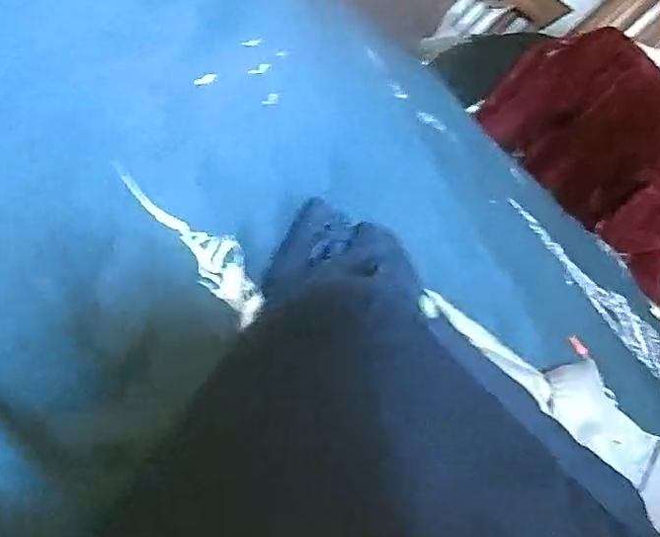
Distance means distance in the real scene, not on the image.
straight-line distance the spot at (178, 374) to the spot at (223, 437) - 2.4 cm
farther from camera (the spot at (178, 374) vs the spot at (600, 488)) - the spot at (600, 488)
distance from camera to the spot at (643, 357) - 72.3 cm
